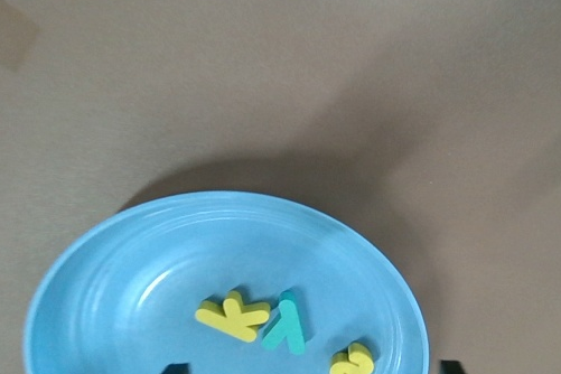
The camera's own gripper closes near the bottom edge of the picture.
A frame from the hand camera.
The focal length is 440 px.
- In the direction the gripper is pointing, how far off is the blue plate seen at (114, 304), in inches?
- ~2.2 inches.
- From the wrist camera, does the blue plate seen at (114, 304) show up left or right of the gripper?
- Left.
- How far above or below the gripper's pointing line does the blue plate seen at (114, 304) sit in the in-hand camera, in inches?
- 0.3 inches up.
